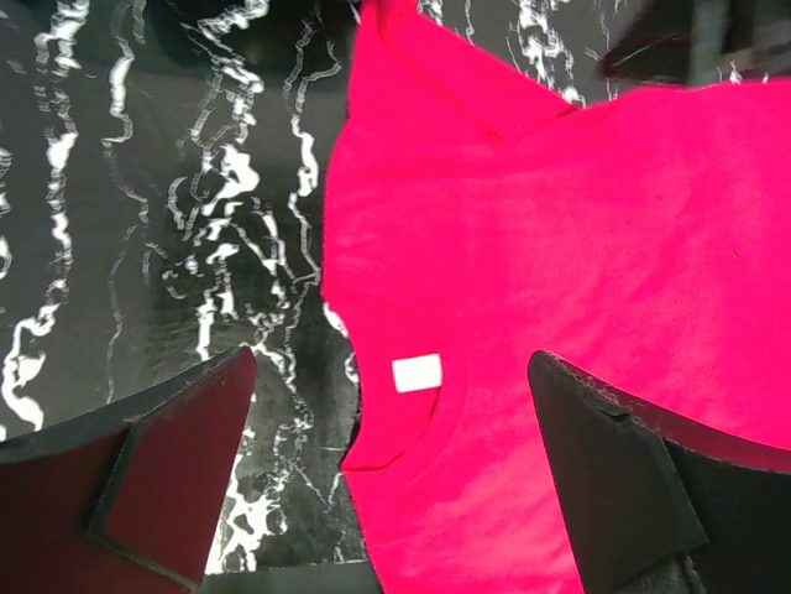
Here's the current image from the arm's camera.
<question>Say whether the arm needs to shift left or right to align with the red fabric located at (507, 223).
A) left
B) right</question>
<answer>B</answer>
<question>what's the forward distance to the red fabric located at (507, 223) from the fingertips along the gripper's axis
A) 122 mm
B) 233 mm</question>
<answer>B</answer>
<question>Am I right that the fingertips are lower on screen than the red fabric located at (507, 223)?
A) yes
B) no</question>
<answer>A</answer>
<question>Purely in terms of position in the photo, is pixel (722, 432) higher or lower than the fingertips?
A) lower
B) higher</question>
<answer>A</answer>
